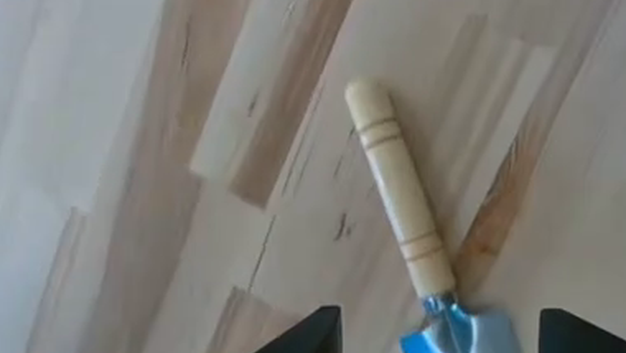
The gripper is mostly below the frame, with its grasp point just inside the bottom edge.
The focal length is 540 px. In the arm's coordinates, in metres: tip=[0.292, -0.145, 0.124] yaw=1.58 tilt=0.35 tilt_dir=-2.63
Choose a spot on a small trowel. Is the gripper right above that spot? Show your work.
Small trowel: pixel (435, 299)
Spot straight below the gripper: (462, 276)
Gap right in the image ≈ -0.011 m
Gap up in the image ≈ -0.009 m
Image right, in the arm's axes = (cos(yaw), sin(yaw)) = (cos(1.58), sin(1.58)) = (-0.009, 1.000)
Image up, in the arm's axes = (-sin(yaw), cos(yaw)) = (-1.000, -0.009)
Move = gap right × image right + gap up × image up = -0.011 × (-0.009, 1.000) + (-0.009) × (-1.000, -0.009) = (0.009, -0.011) m
Goal = tip + move = (0.292, -0.145) + (0.009, -0.011) = (0.301, -0.156) m
Length of the move = √(0.009² + (-0.011)²) = 0.014 m
Lined up (within 0.02 m)? 0.014 < 0.02, so yes
